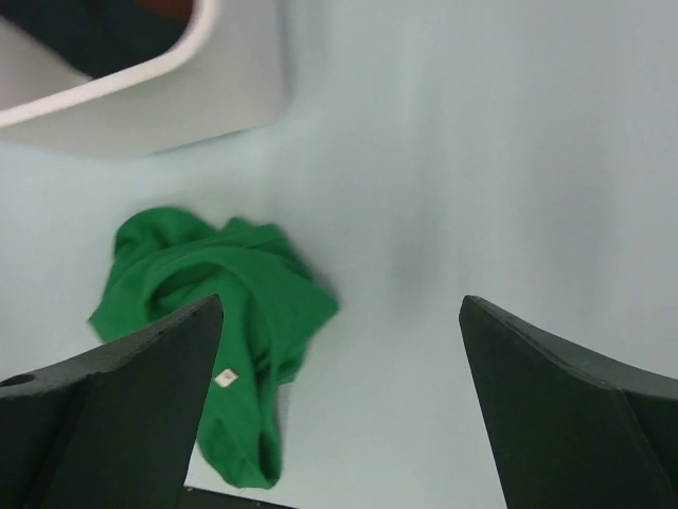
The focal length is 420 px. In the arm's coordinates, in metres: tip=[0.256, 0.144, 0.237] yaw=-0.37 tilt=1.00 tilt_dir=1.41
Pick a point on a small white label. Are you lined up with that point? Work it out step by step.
Small white label: at (224, 378)
Spot straight below the gripper: (423, 295)
Error right in the image ≈ -0.155 m
Error up in the image ≈ -0.065 m
Image right, in the arm's axes = (cos(yaw), sin(yaw)) = (cos(-0.37), sin(-0.37)) = (0.932, -0.362)
Image up, in the arm's axes = (-sin(yaw), cos(yaw)) = (0.362, 0.932)
Move = error right * image right + error up * image up = -0.155 * (0.932, -0.362) + (-0.065) * (0.362, 0.932) = (-0.168, -0.004) m
Goal = tip + move = (0.256, 0.144) + (-0.168, -0.004) = (0.088, 0.140) m
Length of the move = sqrt((-0.168)^2 + (-0.004)^2) = 0.168 m
Lined up (within 0.02 m)? 0.168 >= 0.02, so no
